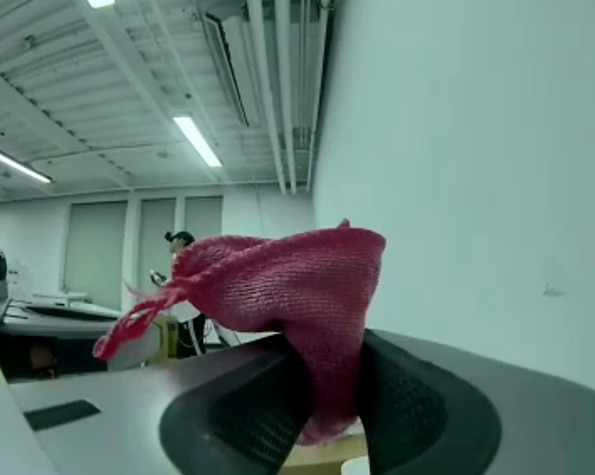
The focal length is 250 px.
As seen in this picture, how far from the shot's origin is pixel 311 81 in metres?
1.842

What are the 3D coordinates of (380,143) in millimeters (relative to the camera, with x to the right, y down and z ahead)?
(262, -300, 741)

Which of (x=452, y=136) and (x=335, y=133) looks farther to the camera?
(x=335, y=133)

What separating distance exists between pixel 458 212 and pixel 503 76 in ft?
0.758

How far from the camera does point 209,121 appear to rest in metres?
2.715

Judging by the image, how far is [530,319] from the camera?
23.3 centimetres

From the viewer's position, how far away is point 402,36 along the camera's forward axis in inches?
18.63

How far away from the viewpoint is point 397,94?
563mm

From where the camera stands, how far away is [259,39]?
132.4cm

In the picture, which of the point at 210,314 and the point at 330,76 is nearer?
the point at 210,314

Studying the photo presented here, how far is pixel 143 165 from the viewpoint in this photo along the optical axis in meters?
3.782

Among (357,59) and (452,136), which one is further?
(357,59)

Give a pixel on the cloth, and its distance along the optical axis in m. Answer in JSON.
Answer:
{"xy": [283, 286], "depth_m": 0.092}

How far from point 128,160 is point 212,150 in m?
1.712

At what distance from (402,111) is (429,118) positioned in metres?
0.144

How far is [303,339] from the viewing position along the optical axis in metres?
0.090

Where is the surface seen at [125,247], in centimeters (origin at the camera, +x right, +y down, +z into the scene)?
(-312.0, 24.3, 428.9)

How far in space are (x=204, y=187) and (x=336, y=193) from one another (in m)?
3.543
